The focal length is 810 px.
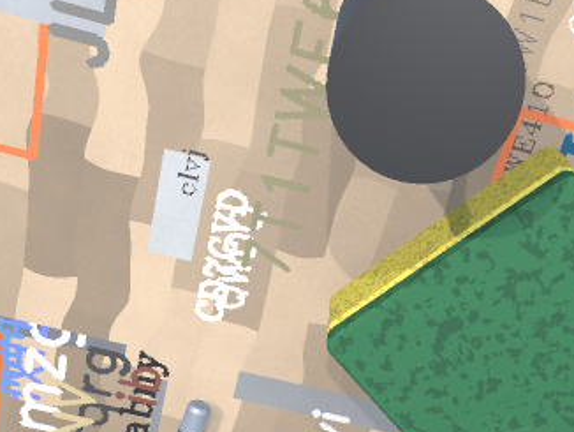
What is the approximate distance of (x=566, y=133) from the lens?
0.190 metres

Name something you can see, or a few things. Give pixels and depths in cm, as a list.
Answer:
- cylinder (423, 73): 13.3 cm
- sponge (550, 381): 18.6 cm

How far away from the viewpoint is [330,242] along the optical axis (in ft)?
0.674

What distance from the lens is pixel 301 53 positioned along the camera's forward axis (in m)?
0.190

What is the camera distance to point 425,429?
0.634 feet
